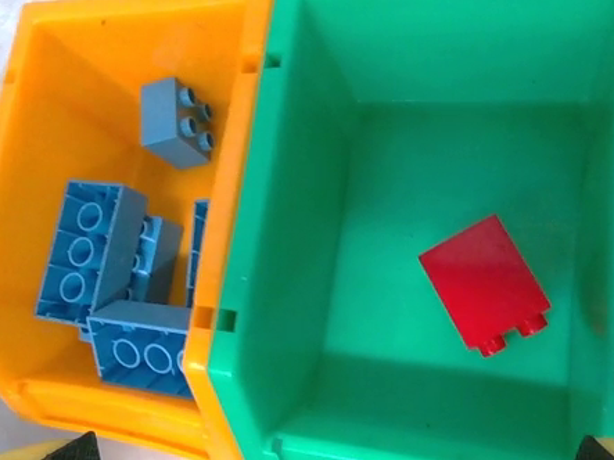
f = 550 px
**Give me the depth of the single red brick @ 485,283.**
Approximately 188 millimetres.

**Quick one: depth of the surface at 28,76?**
236 millimetres or so.

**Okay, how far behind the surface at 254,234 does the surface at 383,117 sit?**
It's 79 millimetres deeper.

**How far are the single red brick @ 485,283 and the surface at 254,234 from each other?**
Best guess: 82 millimetres.

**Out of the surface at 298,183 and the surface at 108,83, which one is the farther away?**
The surface at 108,83, by depth.

